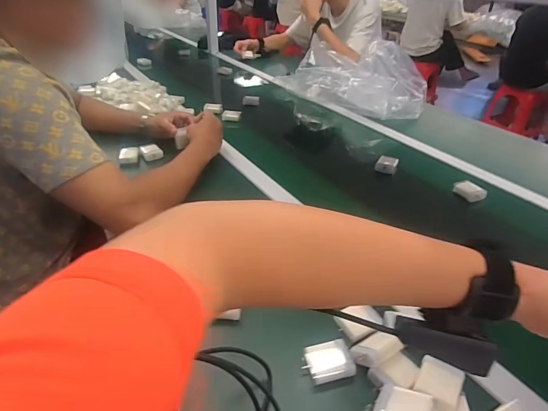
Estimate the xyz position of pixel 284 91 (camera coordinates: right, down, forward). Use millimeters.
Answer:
(39, -413, 1328)

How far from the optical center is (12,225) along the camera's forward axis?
0.653 m

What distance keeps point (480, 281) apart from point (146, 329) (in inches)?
8.29

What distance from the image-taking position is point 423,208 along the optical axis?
0.801 metres

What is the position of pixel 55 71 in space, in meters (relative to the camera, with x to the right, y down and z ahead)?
(-0.484, -0.297, 0.812)

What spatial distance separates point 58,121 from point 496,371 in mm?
661

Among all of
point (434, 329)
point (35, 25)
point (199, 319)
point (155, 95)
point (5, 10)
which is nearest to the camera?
point (199, 319)

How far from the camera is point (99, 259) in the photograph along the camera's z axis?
0.189 metres

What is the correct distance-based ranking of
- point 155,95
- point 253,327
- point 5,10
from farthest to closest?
point 155,95 → point 5,10 → point 253,327

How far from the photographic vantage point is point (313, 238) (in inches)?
8.94

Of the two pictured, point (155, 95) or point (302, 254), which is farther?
point (155, 95)

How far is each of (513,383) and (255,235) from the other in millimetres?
379

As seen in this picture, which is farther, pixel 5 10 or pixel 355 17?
pixel 355 17

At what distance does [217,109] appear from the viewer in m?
1.110

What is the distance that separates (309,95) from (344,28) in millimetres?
724

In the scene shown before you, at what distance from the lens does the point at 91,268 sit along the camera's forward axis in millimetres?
182

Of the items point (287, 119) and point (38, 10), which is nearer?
point (38, 10)

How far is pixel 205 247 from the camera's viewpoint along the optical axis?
207 mm

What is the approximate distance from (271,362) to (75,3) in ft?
2.781

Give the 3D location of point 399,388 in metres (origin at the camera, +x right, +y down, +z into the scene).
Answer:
(0.128, 0.186, 0.375)

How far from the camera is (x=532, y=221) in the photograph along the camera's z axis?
69.4 cm

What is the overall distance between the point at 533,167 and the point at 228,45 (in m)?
1.619

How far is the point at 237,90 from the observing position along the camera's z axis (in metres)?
1.945
